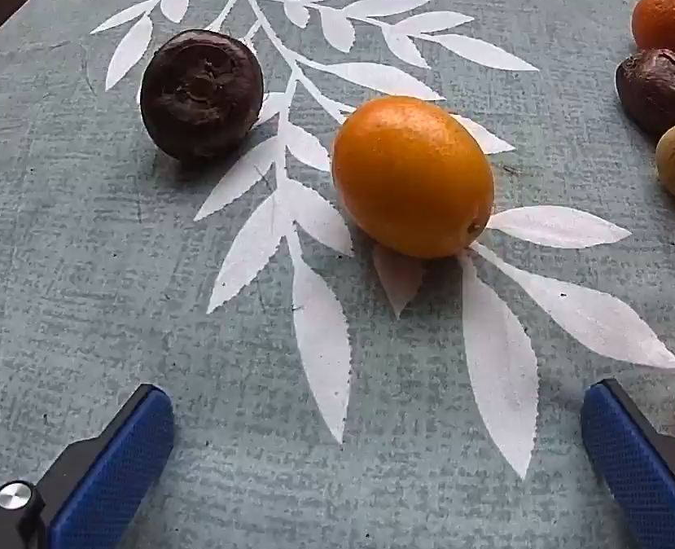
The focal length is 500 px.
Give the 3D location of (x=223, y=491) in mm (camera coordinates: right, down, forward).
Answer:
(-26, 48, 103)

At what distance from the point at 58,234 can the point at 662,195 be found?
0.648 ft

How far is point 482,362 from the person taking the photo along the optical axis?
0.11 metres

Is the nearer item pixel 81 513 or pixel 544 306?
pixel 81 513

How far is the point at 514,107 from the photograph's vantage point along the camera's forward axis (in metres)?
0.16

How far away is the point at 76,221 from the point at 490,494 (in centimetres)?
14.6

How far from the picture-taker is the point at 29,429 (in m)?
0.11

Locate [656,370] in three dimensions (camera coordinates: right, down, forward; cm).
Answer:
(8.0, 2.5, 10.6)

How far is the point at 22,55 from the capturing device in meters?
0.21

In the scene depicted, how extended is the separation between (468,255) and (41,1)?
304mm

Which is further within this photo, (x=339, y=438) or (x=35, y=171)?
(x=35, y=171)

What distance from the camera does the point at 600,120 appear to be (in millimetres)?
154

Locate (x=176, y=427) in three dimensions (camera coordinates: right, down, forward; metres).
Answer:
(-0.039, 0.037, 0.113)

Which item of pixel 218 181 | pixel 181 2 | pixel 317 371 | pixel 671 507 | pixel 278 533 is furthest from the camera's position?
pixel 181 2

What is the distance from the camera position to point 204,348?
125mm

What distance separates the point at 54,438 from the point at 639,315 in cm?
15.6

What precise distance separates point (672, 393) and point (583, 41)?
15.4cm

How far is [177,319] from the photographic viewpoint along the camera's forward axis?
129 millimetres

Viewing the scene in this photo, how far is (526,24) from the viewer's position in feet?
0.61

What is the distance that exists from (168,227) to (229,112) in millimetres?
41

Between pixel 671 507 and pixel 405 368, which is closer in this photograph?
pixel 671 507

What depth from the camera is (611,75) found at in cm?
16.8

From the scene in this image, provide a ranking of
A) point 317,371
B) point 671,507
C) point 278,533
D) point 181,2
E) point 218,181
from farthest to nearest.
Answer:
point 181,2 > point 218,181 > point 317,371 > point 278,533 > point 671,507
